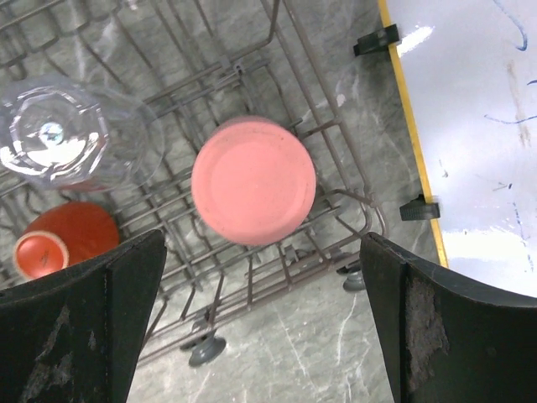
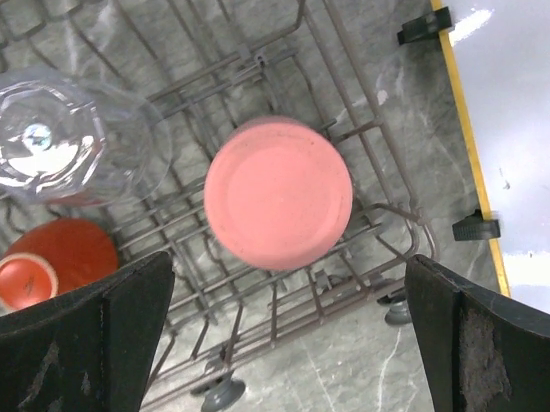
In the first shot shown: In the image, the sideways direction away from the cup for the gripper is right.
